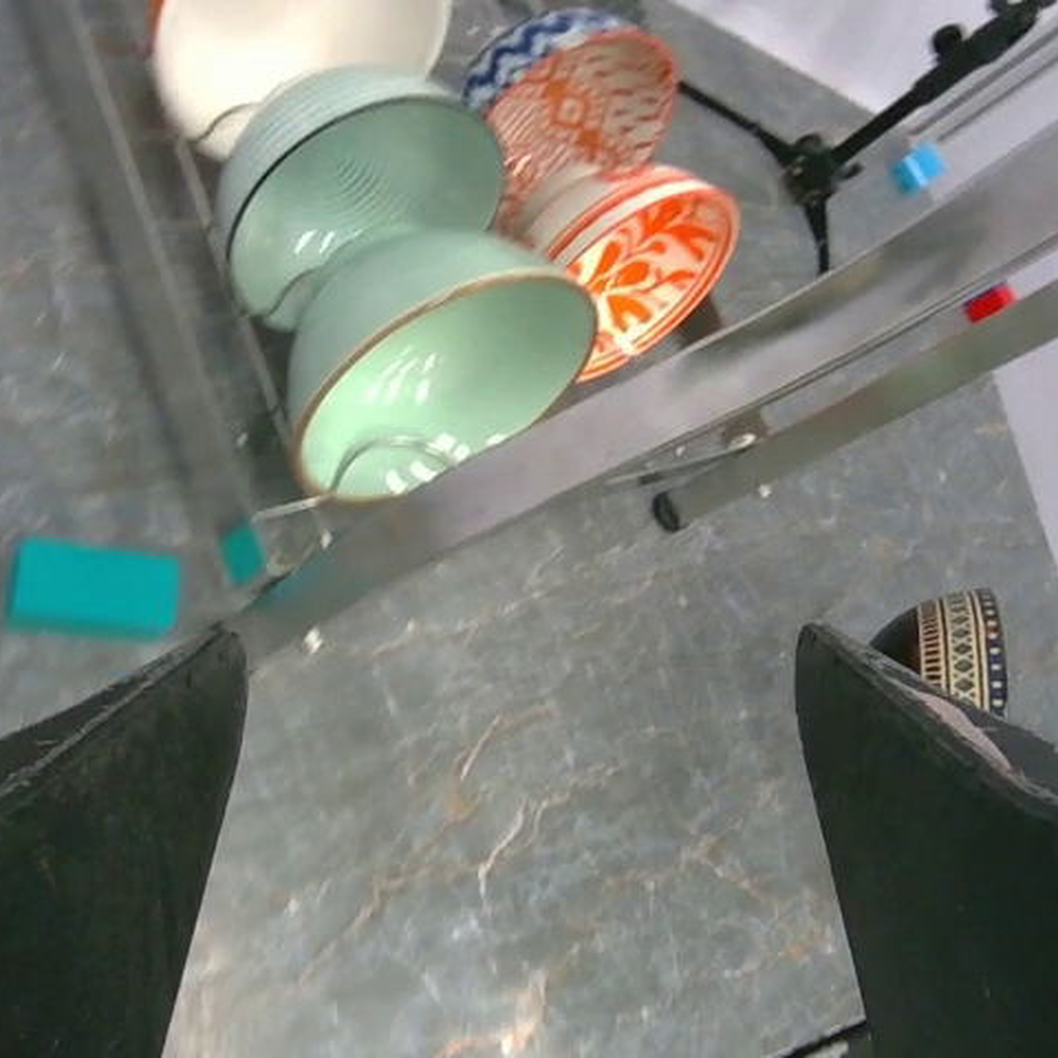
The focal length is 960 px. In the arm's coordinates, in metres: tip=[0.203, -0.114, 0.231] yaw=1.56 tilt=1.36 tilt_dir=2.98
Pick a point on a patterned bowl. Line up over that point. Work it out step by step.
Patterned bowl: at (633, 225)
Going straight down, the gripper lands at: (133, 823)
Error right in the image ≈ 0.127 m
Error up in the image ≈ 0.226 m
Image right, in the arm's axes = (cos(yaw), sin(yaw)) = (cos(1.56), sin(1.56)) = (0.011, 1.000)
Image up, in the arm's axes = (-sin(yaw), cos(yaw)) = (-1.000, 0.011)
Move = error right × image right + error up × image up = 0.127 × (0.011, 1.000) + 0.226 × (-1.000, 0.011) = (-0.225, 0.129) m
New position = tip + move = (0.203, -0.114) + (-0.225, 0.129) = (-0.022, 0.015) m
Length of the move = √((-0.225)² + 0.129²) = 0.259 m
Already lined up (within 0.02 m)? 0.259 ≥ 0.02, so no
